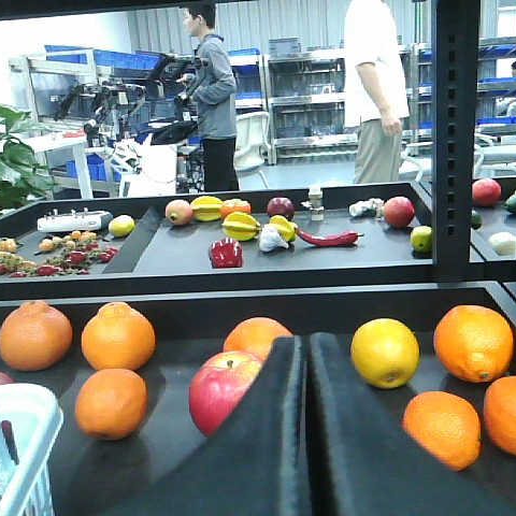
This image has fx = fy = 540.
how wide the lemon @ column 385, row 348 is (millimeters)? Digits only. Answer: 82
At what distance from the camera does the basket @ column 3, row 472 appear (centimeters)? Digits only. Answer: 33.4
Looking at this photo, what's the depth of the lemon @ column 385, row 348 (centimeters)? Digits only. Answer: 64.9
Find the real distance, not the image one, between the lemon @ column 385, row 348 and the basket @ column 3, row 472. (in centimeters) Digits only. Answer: 42.1
